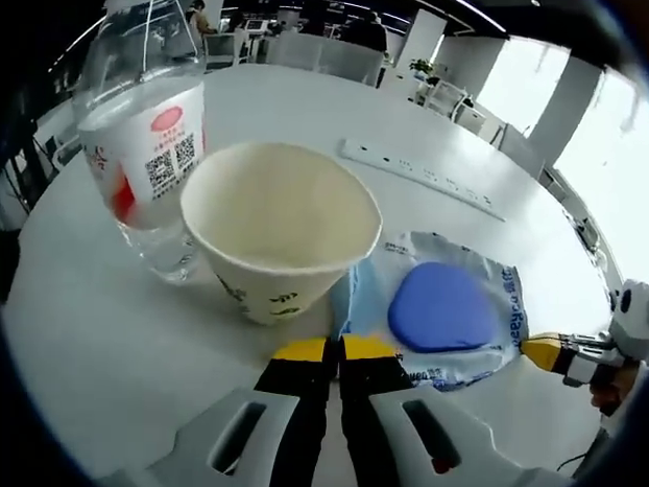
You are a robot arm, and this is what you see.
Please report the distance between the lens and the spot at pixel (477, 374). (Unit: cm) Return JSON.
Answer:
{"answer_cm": 11.3}
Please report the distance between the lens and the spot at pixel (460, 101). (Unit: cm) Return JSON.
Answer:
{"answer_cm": 210.8}
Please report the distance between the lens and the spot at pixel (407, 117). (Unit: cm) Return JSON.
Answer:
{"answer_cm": 46.5}
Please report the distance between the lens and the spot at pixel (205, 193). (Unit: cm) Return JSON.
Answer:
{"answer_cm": 8.0}
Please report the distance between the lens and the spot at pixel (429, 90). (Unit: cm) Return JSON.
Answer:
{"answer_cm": 224.4}
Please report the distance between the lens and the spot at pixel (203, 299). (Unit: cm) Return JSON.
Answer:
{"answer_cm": 12.2}
